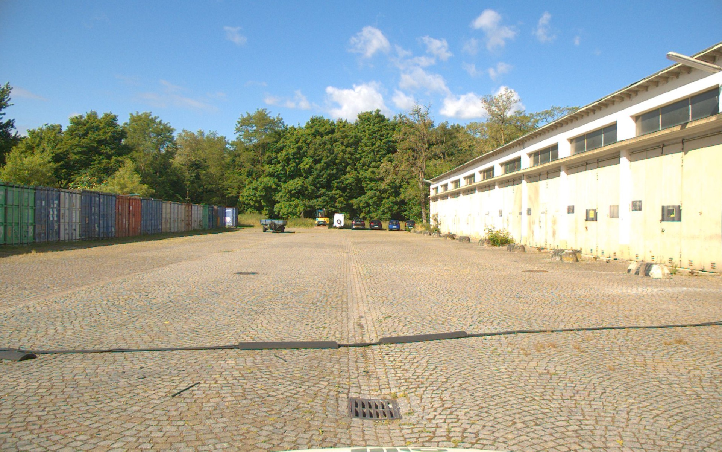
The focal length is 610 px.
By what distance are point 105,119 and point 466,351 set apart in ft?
259

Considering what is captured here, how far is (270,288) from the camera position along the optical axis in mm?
13059

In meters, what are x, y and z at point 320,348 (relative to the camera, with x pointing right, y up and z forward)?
(-0.56, -1.45, 7.33)

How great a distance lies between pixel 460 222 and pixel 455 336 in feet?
144

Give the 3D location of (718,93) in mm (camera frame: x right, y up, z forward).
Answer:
(9410, 3273, 16276)

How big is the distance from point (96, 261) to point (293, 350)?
1518 centimetres

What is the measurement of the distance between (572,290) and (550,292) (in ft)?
1.67

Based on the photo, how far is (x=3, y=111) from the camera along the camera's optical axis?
176ft

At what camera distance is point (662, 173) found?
19104mm

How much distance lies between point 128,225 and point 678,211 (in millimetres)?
32741

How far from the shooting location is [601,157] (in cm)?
2372

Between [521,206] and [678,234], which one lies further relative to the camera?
[521,206]

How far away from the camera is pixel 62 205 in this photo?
98.4 feet

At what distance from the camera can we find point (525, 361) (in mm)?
6586

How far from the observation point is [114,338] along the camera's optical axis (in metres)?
7.52

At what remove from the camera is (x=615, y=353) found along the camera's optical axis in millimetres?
6847

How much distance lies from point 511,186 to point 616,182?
13.9 m

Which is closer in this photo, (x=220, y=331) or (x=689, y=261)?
(x=220, y=331)

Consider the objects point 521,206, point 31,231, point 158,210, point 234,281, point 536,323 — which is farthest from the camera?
point 158,210

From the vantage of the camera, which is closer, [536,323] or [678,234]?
[536,323]

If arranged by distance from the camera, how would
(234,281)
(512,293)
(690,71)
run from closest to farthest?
1. (512,293)
2. (234,281)
3. (690,71)

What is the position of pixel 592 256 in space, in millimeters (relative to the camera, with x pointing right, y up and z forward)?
(8878, -1282, 23937)

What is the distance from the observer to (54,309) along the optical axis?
987 cm
